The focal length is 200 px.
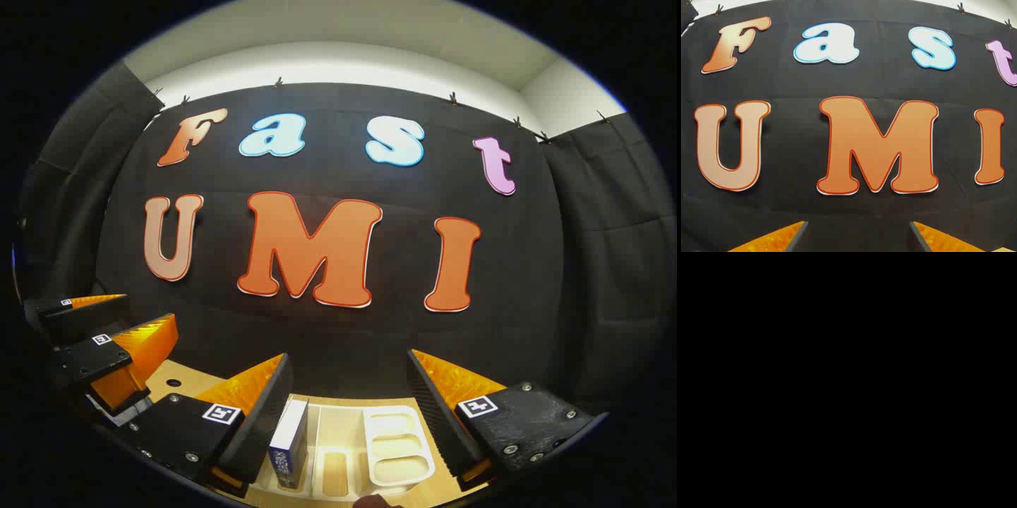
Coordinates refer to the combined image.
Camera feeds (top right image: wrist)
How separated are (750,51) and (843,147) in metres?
0.53

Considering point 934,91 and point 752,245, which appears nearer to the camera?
point 752,245

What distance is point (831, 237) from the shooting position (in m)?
0.55

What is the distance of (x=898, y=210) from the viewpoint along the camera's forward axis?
567 mm

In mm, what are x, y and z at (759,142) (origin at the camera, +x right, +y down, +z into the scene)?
(-277, 54, 574)

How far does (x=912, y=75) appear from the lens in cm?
62.1

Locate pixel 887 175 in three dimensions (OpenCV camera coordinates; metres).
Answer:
(0.113, 0.164, 0.570)

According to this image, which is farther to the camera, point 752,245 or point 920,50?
point 920,50

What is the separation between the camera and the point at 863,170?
571mm

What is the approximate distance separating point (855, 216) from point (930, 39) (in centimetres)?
75.1

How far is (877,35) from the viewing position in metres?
0.65

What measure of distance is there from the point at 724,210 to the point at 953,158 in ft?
2.67

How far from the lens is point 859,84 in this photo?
61.7 centimetres

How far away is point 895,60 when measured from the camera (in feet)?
2.07

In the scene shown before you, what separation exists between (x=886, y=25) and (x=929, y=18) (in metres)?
0.20

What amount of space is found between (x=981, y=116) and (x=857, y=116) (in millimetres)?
449

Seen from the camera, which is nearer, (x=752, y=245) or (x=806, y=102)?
(x=752, y=245)

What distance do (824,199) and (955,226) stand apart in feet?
1.55

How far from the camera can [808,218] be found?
1.828ft

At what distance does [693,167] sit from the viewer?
56.2 centimetres

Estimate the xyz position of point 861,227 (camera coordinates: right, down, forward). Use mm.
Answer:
(35, 362, 557)
